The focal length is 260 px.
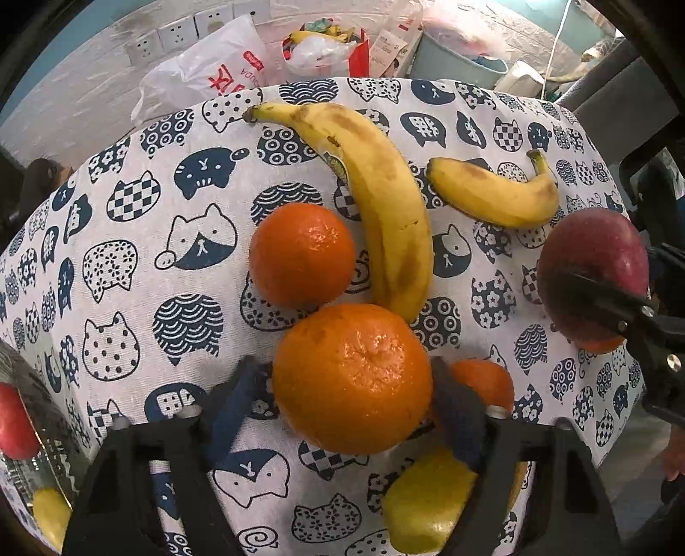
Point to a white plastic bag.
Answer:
(214, 73)

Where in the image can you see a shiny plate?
(37,426)

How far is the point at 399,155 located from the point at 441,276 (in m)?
0.08

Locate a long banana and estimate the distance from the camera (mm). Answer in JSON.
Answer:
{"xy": [385, 205], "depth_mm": 121}

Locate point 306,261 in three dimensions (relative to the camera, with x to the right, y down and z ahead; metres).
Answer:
(-0.013, -0.011, 0.101)

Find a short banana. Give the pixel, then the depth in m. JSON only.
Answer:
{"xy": [492, 195], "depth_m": 0.137}

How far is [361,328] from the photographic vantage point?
0.297 ft

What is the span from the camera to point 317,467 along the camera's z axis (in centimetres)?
11.8

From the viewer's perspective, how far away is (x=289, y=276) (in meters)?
0.10

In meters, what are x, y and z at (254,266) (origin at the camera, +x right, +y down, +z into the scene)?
(-0.036, -0.009, 0.104)

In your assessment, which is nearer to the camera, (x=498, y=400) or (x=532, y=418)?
(x=498, y=400)

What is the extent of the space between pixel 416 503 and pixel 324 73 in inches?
22.05

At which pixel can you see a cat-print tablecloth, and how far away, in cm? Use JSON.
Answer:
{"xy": [129, 265], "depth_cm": 11.2}

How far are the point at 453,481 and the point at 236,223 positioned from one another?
6.73 inches

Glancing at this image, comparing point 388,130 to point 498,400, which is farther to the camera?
point 388,130

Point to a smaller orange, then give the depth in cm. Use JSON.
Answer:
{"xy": [302, 255], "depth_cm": 10.0}

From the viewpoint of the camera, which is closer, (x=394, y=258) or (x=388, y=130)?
(x=394, y=258)

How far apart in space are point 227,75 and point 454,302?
562mm

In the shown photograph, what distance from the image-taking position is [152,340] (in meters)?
0.11

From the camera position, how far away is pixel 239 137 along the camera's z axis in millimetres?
138

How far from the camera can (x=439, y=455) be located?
0.345 feet

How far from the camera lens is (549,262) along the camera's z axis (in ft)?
0.31

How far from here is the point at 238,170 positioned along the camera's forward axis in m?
0.14
